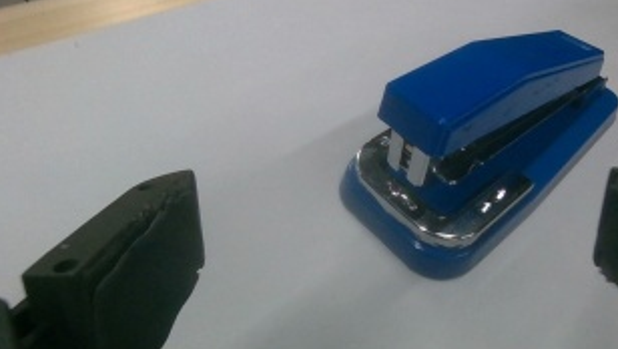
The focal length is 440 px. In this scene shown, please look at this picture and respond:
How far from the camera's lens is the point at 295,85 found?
0.693 feet

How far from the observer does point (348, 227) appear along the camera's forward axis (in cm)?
15.7

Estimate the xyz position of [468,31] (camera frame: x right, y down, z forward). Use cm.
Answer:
(9.3, -8.3, 24.2)

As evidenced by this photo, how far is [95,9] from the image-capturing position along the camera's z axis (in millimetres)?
301

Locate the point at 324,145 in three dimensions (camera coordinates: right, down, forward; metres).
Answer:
(0.007, -0.012, 0.184)

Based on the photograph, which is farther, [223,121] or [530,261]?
[223,121]

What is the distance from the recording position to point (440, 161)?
13.8 centimetres

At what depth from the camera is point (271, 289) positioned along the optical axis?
14.3cm

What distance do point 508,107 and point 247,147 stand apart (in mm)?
104

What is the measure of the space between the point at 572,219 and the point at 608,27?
162 millimetres

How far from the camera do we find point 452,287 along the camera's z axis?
0.140 meters

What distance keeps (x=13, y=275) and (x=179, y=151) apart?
0.224 feet

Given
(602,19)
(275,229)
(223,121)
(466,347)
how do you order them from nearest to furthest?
(466,347) → (275,229) → (223,121) → (602,19)

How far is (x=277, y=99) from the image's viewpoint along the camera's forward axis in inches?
8.06

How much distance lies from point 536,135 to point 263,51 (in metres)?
0.141

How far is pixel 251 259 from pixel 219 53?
124 millimetres

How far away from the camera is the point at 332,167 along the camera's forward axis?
0.576 ft

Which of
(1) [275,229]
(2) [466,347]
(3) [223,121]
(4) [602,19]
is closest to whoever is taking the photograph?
(2) [466,347]

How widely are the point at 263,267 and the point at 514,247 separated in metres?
0.088

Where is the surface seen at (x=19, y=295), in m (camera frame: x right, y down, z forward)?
(-0.089, 0.038, 0.145)

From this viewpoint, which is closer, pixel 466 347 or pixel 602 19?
pixel 466 347

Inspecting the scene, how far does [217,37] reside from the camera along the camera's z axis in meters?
0.240

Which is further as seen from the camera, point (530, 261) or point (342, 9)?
point (342, 9)
